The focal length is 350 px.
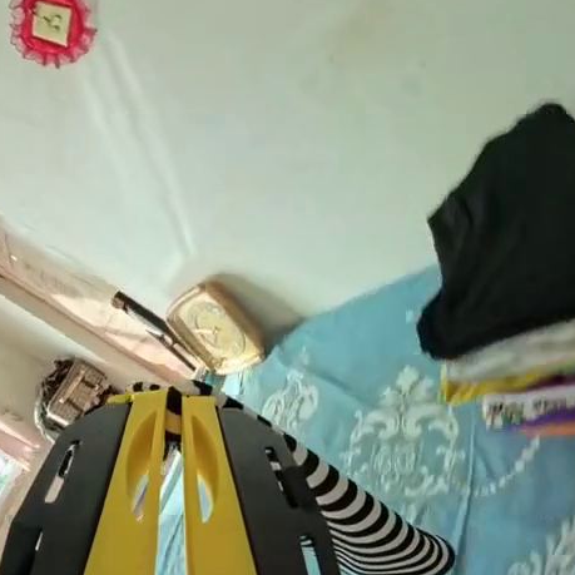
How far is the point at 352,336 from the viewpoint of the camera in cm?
112.5

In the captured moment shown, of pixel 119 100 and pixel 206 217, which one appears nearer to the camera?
pixel 119 100

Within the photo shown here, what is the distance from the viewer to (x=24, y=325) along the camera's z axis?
98.98 inches

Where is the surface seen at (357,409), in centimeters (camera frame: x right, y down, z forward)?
(19.5, 30.2, 89.7)

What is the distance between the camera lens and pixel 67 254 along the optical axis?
5.468 ft

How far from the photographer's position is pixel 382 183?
97.1 centimetres

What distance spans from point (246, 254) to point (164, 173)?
0.404 metres

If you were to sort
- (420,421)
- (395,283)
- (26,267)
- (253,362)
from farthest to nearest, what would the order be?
(26,267) > (253,362) > (395,283) > (420,421)

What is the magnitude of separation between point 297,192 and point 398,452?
0.745 meters

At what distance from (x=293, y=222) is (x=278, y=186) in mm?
132

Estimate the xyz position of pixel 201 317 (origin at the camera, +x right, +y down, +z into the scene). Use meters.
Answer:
(-0.382, 0.128, 1.544)

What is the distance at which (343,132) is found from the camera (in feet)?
2.964

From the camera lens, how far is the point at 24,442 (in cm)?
259.0

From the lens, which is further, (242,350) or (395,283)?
(242,350)

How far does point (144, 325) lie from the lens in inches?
73.47

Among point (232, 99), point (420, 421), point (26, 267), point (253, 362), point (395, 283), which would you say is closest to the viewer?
point (420, 421)

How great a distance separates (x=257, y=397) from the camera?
131.5 centimetres

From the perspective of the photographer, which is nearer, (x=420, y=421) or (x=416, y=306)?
(x=420, y=421)

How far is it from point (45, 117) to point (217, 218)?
0.717 meters

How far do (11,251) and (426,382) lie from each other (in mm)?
2439

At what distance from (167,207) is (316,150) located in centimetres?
57.8

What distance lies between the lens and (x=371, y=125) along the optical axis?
86.8 centimetres

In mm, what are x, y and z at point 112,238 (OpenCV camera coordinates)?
(-748, -252, 1446)
